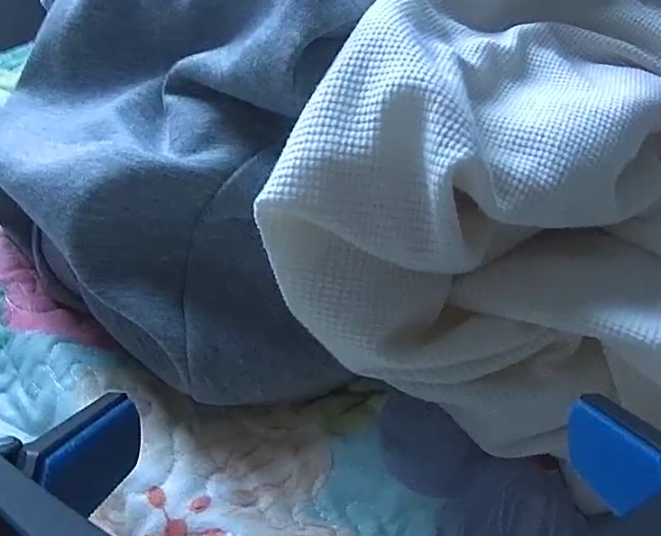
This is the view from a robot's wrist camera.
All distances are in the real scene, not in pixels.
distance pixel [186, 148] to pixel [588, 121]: 16cm
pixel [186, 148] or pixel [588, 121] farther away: Pixel [186, 148]
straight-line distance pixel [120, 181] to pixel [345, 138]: 10cm
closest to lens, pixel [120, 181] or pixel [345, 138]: Pixel [345, 138]
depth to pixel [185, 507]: 24cm
